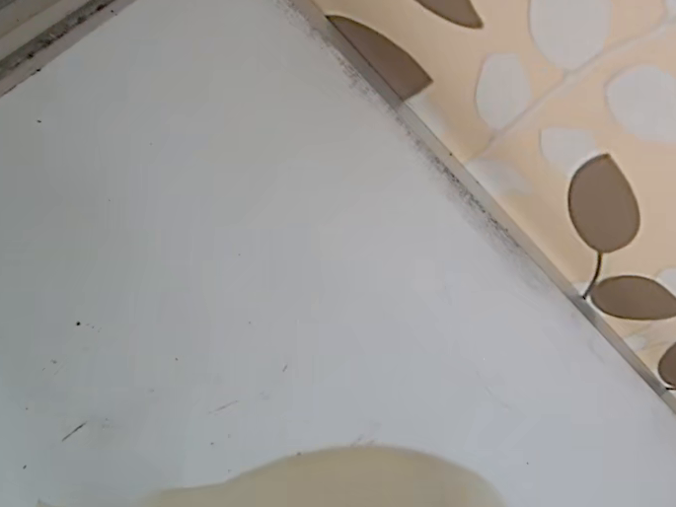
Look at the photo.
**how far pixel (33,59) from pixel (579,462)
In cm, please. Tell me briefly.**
Pixel (33,59) and pixel (579,462) sit about 52.2cm from each other.

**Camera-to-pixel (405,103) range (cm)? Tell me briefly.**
The picture puts pixel (405,103) at a depth of 64.9cm.

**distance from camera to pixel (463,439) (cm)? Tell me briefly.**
Pixel (463,439) appears at a camera distance of 53.7cm.

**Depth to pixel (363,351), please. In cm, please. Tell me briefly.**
The depth of pixel (363,351) is 52.0cm.

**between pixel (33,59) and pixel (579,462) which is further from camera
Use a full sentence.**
Of pixel (33,59) and pixel (579,462), the camera is farther from pixel (579,462).

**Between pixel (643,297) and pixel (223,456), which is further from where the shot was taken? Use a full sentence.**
Ranking pixel (223,456) and pixel (643,297) by depth, the farther comes out as pixel (643,297).

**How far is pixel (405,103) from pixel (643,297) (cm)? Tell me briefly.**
The Euclidean distance from pixel (405,103) to pixel (643,297) measures 31.2cm.

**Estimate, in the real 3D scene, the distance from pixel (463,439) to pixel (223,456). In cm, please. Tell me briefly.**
Measured in 3D, the distance from pixel (463,439) to pixel (223,456) is 19.4cm.

